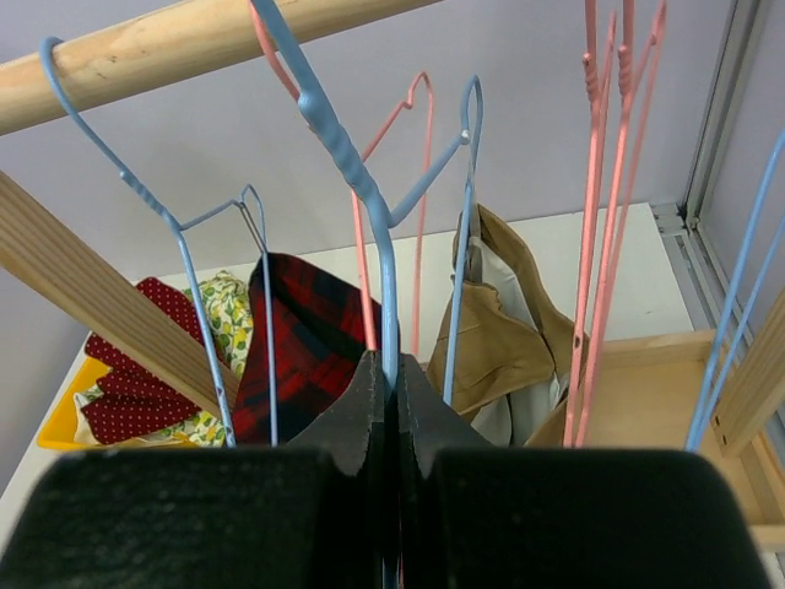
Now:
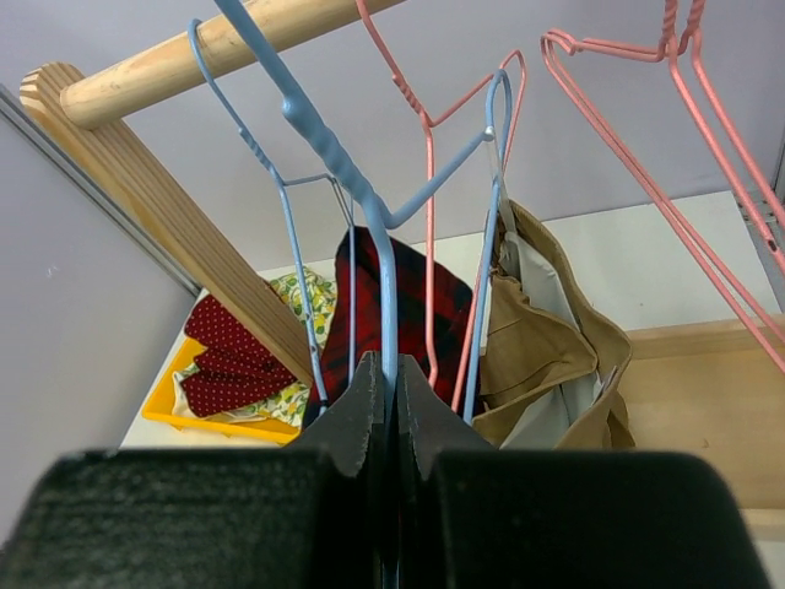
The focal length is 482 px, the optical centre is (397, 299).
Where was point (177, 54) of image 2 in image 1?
[27, 81]
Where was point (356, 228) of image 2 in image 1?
[270, 256]
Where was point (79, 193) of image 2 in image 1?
out of view
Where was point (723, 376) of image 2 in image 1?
[640, 391]
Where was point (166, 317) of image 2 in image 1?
[66, 326]
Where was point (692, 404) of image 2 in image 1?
[613, 420]
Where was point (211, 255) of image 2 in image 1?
[101, 295]
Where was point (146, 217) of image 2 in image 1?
[10, 260]
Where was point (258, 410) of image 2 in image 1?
[173, 433]
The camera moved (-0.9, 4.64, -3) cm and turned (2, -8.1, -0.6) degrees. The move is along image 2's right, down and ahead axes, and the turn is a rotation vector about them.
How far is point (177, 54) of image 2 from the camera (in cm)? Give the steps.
In image 1: (27, 81)
Lens distortion: small
Without the rotation = (27, 81) rotated by (-2, 8.1, 0.6) degrees = (131, 116)
Parallax in y = 116 - 54 = 62 px
Pixels from centre = 116 - 299 = -183 px
Depth = (focal length * move down - pixels from centre * move ahead) / parallax = (482 * 4.64 - (-183) * (-3)) / 62 = (2236.48 - 549) / 62 = 1687.48 / 62 = 27.2 cm
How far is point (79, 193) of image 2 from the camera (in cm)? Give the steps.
In image 1: out of view, so can't triangulate
Depth by eye ~ 95.0 cm
